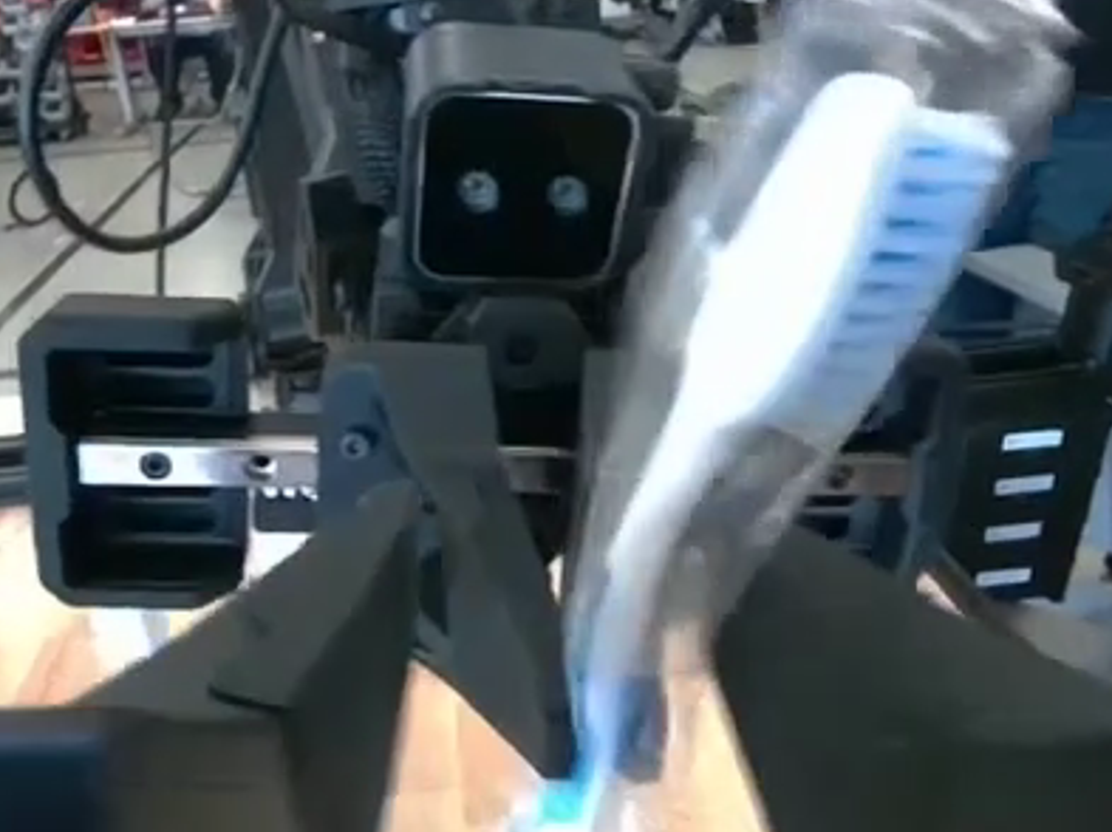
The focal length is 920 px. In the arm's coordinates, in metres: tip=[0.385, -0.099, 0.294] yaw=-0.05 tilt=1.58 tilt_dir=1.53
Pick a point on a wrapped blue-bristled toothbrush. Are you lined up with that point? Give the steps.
Wrapped blue-bristled toothbrush: pixel (776, 329)
Spot straight below the gripper: (555, 720)
Error right in the picture ~ 0.016 m
Error up in the picture ~ -0.024 m (measured in the arm's xy plane; from this camera angle, the point appears above the landing spot)
Picture right, in the arm's axes = (cos(yaw), sin(yaw)) = (cos(-0.05), sin(-0.05)) = (0.999, -0.050)
Picture up, in the arm's axes = (-sin(yaw), cos(yaw)) = (0.050, 0.999)
Move = error right * picture right + error up * picture up = 0.016 * (0.999, -0.050) + (-0.024) * (0.050, 0.999) = (0.015, -0.025) m
New position = tip + move = (0.385, -0.099) + (0.015, -0.025) = (0.400, -0.124) m
Length of the move = sqrt(0.015**2 + (-0.025)**2) = 0.029 m
Lined up (within 0.02 m)? 0.029 >= 0.02, so no
